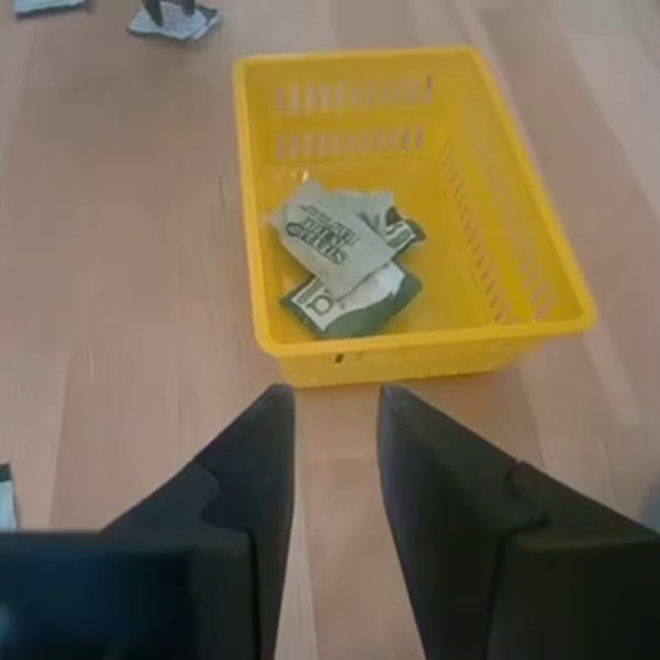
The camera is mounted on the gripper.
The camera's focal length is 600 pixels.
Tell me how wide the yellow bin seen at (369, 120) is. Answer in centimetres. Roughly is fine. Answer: about 11 centimetres
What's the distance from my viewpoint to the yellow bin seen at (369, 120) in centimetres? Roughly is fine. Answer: about 29 centimetres
